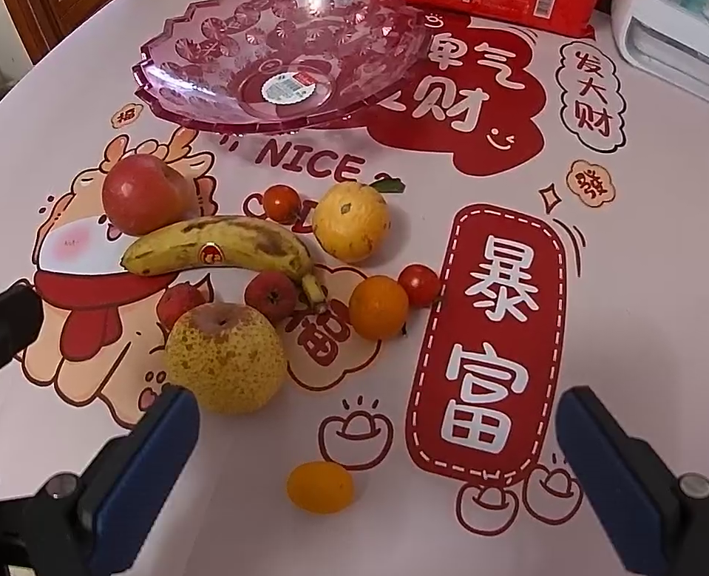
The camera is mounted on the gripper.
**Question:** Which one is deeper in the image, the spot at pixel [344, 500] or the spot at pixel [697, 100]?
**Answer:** spot at pixel [697, 100]

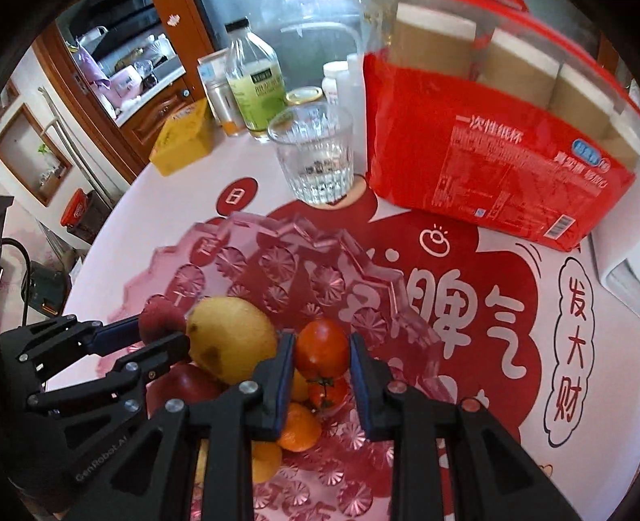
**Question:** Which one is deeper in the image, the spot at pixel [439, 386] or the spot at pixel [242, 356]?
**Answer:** spot at pixel [242, 356]

